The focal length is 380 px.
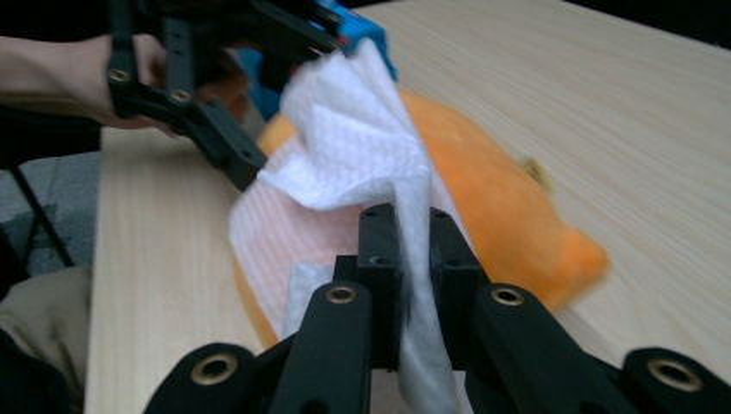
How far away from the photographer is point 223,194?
25.9 cm

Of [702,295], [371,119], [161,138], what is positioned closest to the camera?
[371,119]

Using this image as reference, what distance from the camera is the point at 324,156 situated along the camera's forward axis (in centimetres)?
10.2

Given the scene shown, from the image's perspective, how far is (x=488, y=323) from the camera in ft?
0.203

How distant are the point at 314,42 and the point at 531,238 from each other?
0.146 metres

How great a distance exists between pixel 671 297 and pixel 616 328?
38 millimetres

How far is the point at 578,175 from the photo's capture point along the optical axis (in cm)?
25.7

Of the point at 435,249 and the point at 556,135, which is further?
the point at 556,135

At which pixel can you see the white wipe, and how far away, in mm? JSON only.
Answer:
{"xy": [345, 181], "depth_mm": 98}

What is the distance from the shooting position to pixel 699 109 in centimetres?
30.9

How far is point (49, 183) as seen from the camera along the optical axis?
1.336 m

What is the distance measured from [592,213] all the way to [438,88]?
18.7 cm

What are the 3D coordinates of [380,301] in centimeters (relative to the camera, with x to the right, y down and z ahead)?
(0.3, 1.8, 7.4)

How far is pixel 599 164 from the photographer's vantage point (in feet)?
0.865

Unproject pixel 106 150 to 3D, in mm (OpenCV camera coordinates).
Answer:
(-212, -46, 304)

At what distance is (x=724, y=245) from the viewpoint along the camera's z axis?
8.17 inches

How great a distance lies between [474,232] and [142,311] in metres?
0.177
